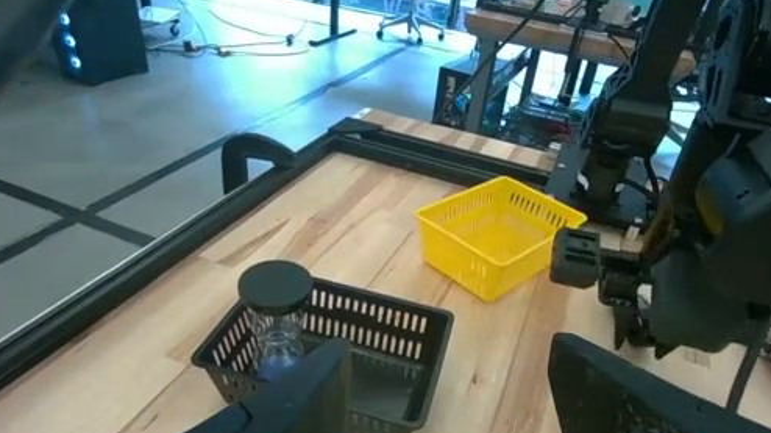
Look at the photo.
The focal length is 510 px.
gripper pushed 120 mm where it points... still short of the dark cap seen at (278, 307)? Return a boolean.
True

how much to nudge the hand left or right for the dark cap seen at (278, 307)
0.090 m left.

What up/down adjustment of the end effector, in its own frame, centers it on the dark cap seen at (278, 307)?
0.070 m down.

